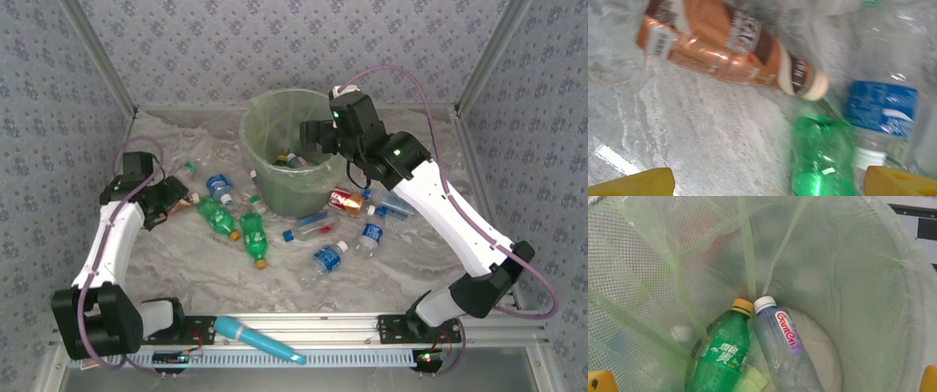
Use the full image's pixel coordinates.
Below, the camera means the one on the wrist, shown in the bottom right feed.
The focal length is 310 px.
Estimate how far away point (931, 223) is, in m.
0.465
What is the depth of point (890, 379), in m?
0.153
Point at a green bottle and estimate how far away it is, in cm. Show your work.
Pixel: (718, 365)
Endpoints: (699, 356), (740, 370)
Span in the image = √((740 - 699)² + (370 - 356)²) = 43 px
True span ≈ 5.7 cm
Distance from the camera = focal length × true span / span in the image = 310 × 5.7 / 43 = 41.1 cm
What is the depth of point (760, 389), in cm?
41.7
